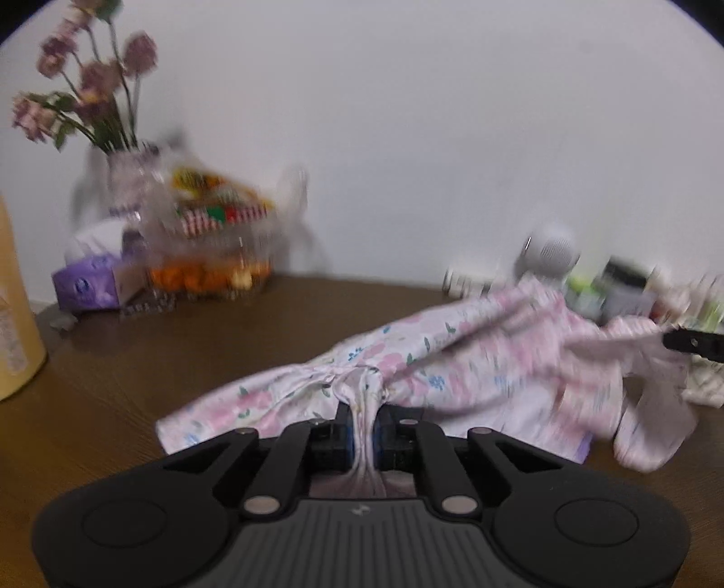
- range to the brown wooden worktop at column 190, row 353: 322 millimeters.
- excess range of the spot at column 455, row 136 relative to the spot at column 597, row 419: 212 millimeters.
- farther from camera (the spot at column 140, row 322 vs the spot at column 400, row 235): The spot at column 400, row 235.
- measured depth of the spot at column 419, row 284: 519 millimeters.
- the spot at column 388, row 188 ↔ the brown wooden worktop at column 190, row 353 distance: 353 millimeters.
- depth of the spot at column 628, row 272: 397 millimeters.
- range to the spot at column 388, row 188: 471 millimeters.
